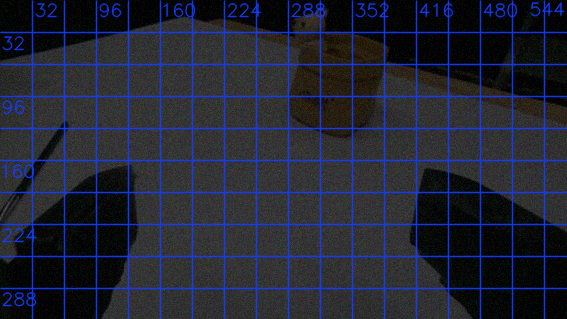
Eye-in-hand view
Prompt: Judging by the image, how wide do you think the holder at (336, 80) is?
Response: 7.6 centimeters.

